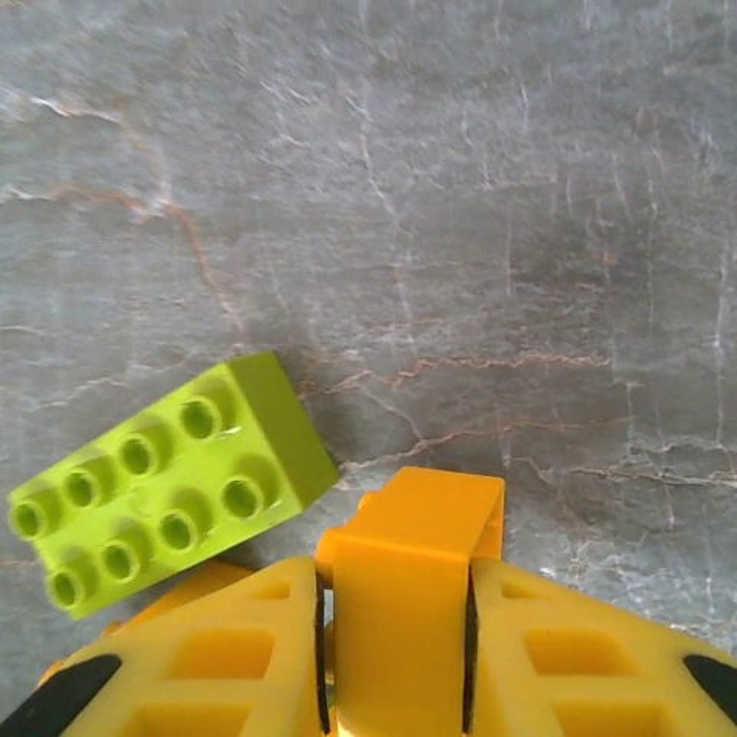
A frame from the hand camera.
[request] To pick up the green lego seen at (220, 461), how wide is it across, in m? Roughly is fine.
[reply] 0.03 metres
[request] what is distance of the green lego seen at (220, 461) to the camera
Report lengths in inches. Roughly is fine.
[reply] 4 inches
